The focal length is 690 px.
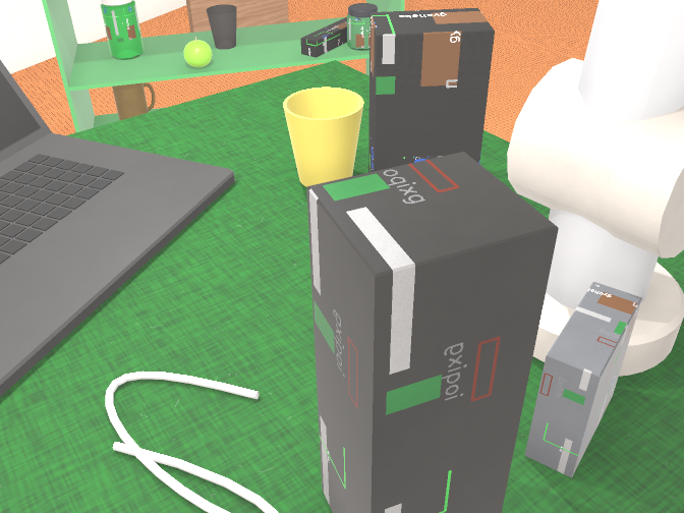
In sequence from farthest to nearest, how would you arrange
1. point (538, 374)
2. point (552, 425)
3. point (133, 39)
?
point (133, 39)
point (538, 374)
point (552, 425)

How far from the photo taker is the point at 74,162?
69.9 cm

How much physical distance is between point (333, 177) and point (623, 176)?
1.045ft

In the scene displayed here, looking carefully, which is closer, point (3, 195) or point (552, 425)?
point (552, 425)

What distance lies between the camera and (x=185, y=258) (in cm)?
58.3

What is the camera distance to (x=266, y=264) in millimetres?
574

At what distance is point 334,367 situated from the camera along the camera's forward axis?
30.7 cm

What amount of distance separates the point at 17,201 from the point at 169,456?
0.348 m

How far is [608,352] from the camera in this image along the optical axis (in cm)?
36.7

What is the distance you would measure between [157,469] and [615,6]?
0.363 meters

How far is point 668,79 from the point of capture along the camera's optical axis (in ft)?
1.230

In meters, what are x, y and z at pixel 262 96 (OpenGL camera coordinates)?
(-0.100, 0.199, -0.860)

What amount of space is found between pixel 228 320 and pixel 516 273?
0.992 feet

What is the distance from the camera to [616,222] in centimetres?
40.7

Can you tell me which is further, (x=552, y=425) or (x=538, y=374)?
(x=538, y=374)

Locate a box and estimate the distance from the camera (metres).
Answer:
(423, 333), 0.256 metres

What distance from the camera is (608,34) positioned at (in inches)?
15.09

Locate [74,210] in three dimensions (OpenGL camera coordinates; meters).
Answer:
(-0.244, 0.042, -0.625)
